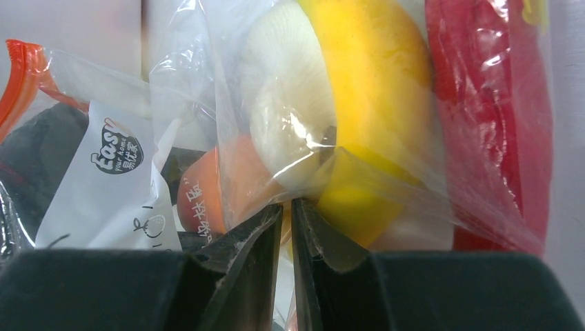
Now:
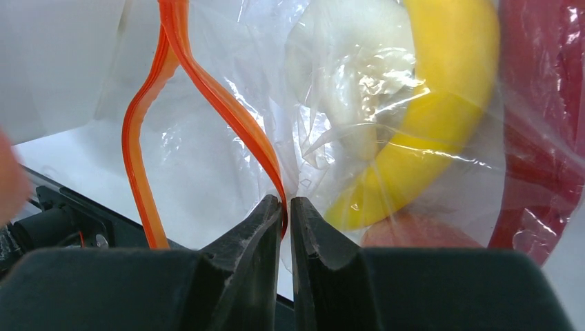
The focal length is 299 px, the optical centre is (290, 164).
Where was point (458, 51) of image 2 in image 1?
[375, 79]
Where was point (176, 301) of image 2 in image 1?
on the gripper
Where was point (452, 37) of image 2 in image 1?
[366, 63]
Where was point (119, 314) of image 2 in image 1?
on the gripper
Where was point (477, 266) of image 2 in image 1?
on the gripper
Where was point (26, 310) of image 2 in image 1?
on the gripper
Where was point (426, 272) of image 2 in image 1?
on the gripper
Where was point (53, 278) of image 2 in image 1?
on the gripper
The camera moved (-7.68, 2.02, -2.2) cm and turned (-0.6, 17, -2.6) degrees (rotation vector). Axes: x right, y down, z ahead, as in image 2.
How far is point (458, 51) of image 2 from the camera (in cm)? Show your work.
Same point in image 1: (375, 79)
Lens distortion: small
With the camera's turn undone = (375, 79) rotated by (0.6, -17, 2.6) degrees = (288, 81)
Disparity in x = 288 - 458 = -170 px
Pixels from centre = 288 - 290 = -2 px
Depth = (focal length * move right - pixels from centre * move ahead) / disparity = (299 * (-7.68) - (-2) * (-2.2)) / (-170) = (-2296.32 - 4.4) / (-170) = -2300.72 / (-170) = 13.5 cm
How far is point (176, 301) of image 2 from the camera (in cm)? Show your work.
Same point in image 1: it moves with the camera, so can't triangulate
Estimated depth ≈ 3.2 cm
